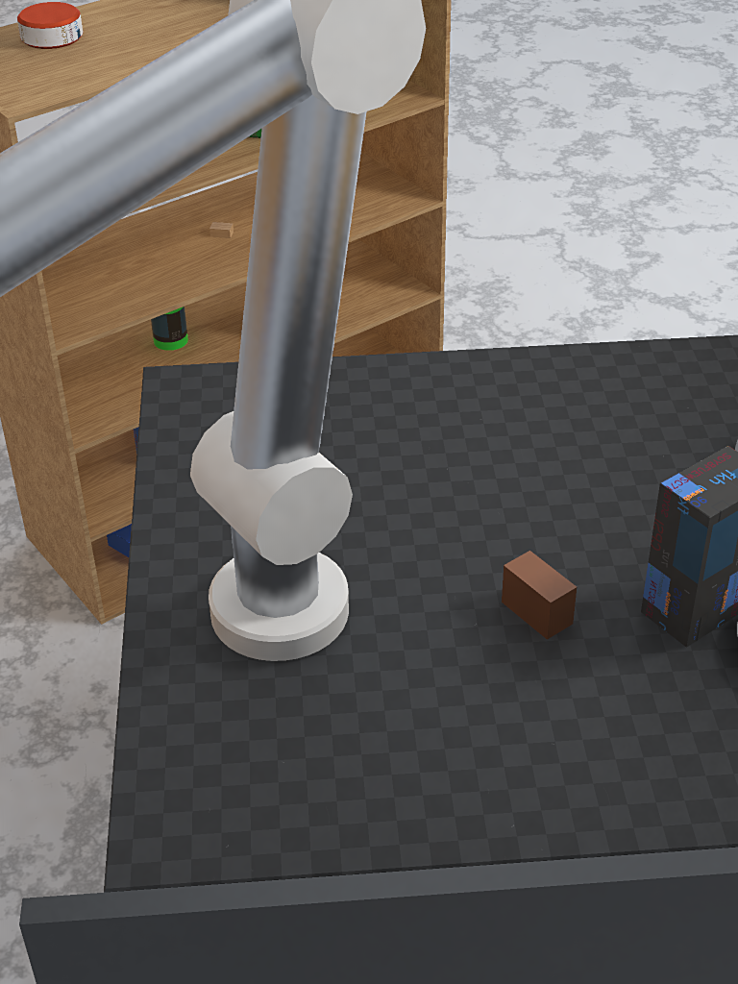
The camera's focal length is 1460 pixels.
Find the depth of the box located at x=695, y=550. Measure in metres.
I'd say 1.38 m.
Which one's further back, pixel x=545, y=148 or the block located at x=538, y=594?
The more distant is pixel x=545, y=148.
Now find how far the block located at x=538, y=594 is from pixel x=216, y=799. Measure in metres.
0.38 m
